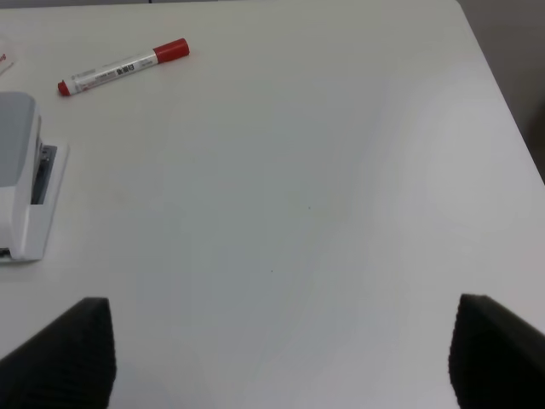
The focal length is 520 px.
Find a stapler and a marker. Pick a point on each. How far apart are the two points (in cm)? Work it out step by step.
Stapler: pixel (21, 175), depth ≈ 41.3 cm
Marker: pixel (123, 65), depth ≈ 55.8 cm
Offset in the image plane ≈ 13.2 cm
Depth offset = 55.8 - 41.3 = 14.5 cm
Straight-line distance = √(offset in the image plane² + depth offset²) = √(13.2² + 14.5²) = 19.6 cm
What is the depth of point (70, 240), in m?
0.441
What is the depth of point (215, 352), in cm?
38.4
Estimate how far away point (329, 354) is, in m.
0.384
